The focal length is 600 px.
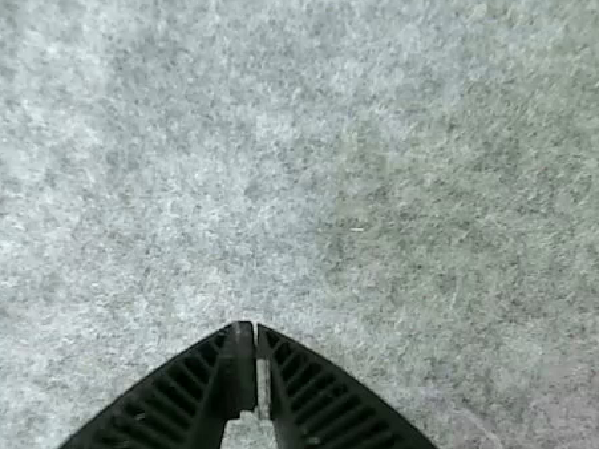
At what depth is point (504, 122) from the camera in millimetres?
143

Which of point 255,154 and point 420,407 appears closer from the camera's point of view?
point 255,154

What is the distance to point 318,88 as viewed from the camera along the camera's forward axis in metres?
0.136

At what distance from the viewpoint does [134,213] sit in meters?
0.140

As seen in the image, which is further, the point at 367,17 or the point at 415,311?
the point at 415,311

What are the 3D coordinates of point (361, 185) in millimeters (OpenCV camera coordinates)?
(15, -9, 142)

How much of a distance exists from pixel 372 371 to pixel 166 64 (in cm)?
9.3

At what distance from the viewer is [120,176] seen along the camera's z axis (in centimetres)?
13.8

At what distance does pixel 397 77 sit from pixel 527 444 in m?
0.108

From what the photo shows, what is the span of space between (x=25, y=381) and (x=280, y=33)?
0.350 ft

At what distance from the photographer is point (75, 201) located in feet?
0.455

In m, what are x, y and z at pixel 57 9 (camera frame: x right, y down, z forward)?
(-0.051, -0.045, 0.127)

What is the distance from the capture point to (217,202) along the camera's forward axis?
0.463ft

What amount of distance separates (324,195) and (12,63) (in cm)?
7.5

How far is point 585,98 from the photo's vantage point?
0.142 metres

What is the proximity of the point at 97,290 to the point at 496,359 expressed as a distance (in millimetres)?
104

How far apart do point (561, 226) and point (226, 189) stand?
8.3 cm

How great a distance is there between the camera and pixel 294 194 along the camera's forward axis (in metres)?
0.142

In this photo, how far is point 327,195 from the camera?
14.3 centimetres

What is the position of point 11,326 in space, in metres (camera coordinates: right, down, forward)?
(-0.071, 0.025, 0.147)
